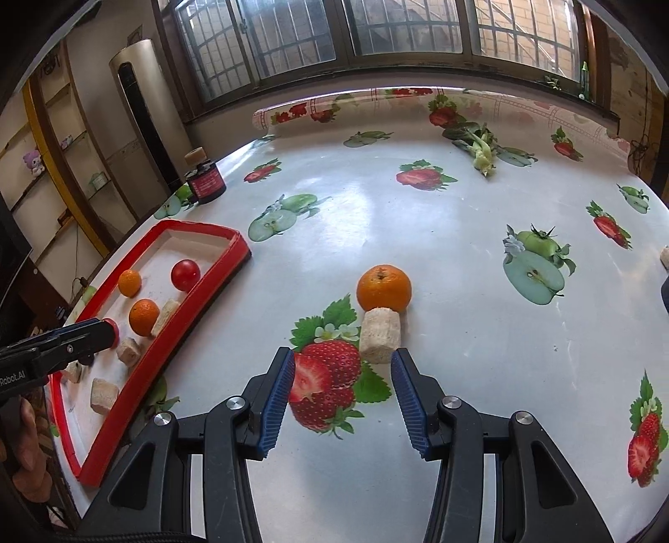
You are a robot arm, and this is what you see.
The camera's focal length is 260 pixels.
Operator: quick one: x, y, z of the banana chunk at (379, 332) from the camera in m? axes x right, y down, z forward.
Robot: [0.021, 0.025, 0.141]
